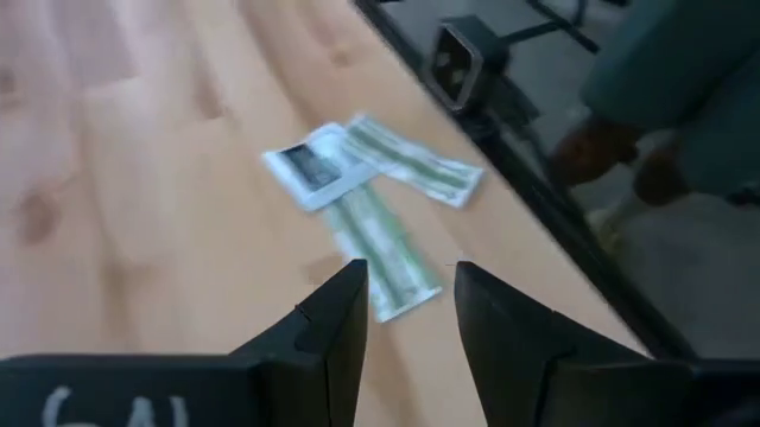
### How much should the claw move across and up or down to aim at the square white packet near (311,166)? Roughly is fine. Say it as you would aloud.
left by five centimetres, up by zero centimetres

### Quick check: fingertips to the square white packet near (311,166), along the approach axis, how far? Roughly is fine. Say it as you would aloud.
fourteen centimetres

